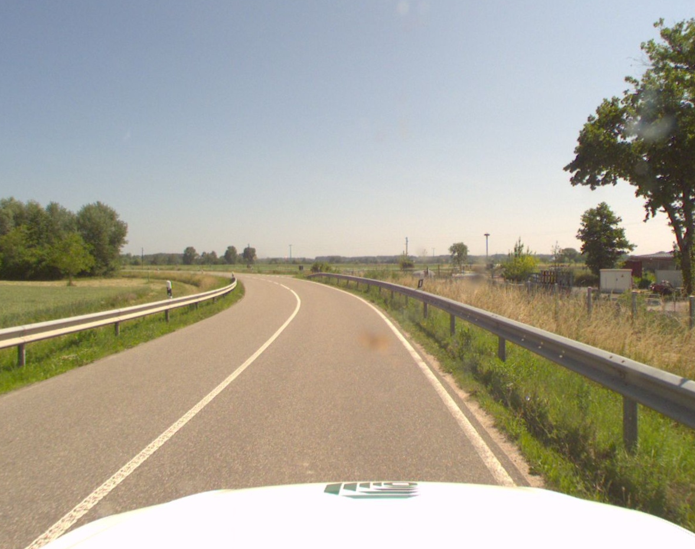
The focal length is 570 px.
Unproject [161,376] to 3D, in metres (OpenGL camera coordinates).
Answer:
(-2.81, -1.52, -8.78)

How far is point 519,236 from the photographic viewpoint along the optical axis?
5242 cm

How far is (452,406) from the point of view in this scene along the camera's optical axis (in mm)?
6199

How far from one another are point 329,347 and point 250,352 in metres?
1.52

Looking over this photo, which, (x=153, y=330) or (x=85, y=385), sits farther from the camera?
(x=153, y=330)

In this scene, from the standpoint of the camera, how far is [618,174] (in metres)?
41.2

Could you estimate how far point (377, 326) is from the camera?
14648mm

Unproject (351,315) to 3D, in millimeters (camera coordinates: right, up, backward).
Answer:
(137, -1279, -18138)

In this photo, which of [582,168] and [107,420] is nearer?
[107,420]

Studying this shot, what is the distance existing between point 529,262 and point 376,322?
124 ft

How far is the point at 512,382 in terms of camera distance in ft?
23.8

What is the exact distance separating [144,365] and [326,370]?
3462mm

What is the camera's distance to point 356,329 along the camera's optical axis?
14131mm

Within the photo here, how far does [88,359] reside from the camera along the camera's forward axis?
10.7 metres

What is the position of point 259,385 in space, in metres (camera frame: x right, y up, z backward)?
(-1.17, -1.47, -7.74)

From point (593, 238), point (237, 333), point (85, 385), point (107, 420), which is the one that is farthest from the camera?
point (593, 238)

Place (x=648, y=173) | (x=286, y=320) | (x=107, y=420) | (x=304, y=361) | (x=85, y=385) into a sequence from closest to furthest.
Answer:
1. (x=107, y=420)
2. (x=85, y=385)
3. (x=304, y=361)
4. (x=286, y=320)
5. (x=648, y=173)

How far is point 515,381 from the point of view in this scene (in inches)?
289

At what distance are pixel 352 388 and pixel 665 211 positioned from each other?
37105 mm

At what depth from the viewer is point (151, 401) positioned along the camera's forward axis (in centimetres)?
710

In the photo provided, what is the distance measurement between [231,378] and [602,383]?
5254 millimetres

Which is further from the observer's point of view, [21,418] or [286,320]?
[286,320]

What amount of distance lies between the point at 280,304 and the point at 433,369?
17922 millimetres
